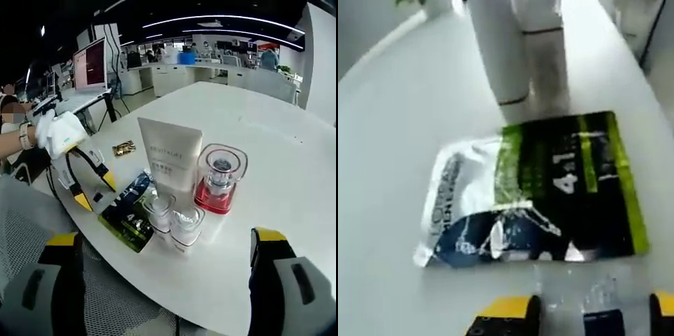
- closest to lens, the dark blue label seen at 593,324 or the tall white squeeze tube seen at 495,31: dark blue label
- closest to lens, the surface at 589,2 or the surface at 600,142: surface at 600,142
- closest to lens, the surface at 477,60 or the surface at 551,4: surface at 551,4
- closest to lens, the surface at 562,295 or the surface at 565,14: surface at 562,295
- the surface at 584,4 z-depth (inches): 16.4
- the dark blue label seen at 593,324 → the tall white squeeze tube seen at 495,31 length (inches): 7.1
